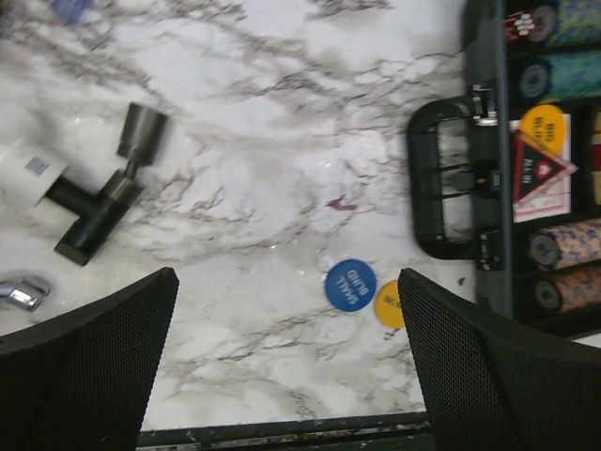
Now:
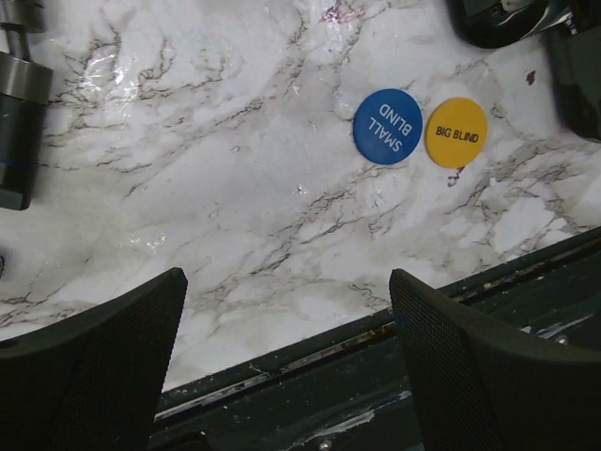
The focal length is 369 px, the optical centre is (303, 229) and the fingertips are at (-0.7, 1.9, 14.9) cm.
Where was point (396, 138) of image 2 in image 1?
[355, 295]
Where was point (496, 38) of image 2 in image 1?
[436, 252]
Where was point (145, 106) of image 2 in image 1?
[191, 223]
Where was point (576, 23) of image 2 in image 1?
[486, 265]
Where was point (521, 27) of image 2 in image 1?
[454, 253]
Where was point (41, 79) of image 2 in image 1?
[134, 191]
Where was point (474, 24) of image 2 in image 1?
[424, 240]
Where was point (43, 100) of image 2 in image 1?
[129, 202]
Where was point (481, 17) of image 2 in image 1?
[429, 237]
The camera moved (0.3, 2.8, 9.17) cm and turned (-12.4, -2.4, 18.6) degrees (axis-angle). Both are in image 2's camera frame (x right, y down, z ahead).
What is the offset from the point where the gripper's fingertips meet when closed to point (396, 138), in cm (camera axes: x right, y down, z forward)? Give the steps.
In image 1: (355, 295)
Lens distortion: small
Without the rotation = (355, 295) rotated by (12.4, 2.4, -18.6) degrees = (376, 194)
Shift in y = 194 - 138 = 56 px
Pixels from centre = 194 - 229 = -35 px
Depth = (focal length · move down - pixels from centre · move ahead) / shift = (369 · 2.8 - (-35) · 9.17) / 56 = (1033.2 - (-320.95)) / 56 = 1354.15 / 56 = 24.2 cm
Right of the camera = (x - centre x) · depth / focal length = (396 - 303) · 24.2 / 369 = 6.1 cm
Down from the camera = (y - centre y) · depth / focal length = (138 - 229) · 24.2 / 369 = -6.0 cm
From the fingertips = (right, down, depth) - fingertips = (6.1, -6.0, 24.2) - (-0.7, 1.9, 14.9) = (6.8, -7.9, 9.3) cm
If I closed now, would that point be between the fingertips? no
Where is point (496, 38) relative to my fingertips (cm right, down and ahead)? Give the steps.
In image 1: (436, 252)
Lens distortion: small
Without the rotation = (436, 252) rotated by (12.4, 2.4, -18.6) degrees = (444, 124)
Shift in y = 124 - 38 = 86 px
Pixels from centre = 124 - 229 = -105 px
Depth = (focal length · move down - pixels from centre · move ahead) / shift = (369 · 2.8 - (-105) · 9.17) / 86 = (1033.2 - (-962.85)) / 86 = 1996.05 / 86 = 23.2 cm
Right of the camera ≈ 12.3 cm
Down from the camera ≈ -12.3 cm
From the fingertips = (right, down, depth) - fingertips = (12.3, -12.3, 23.2) - (-0.7, 1.9, 14.9) = (13.0, -14.2, 8.3) cm
If I closed now, would that point be between the fingertips? no
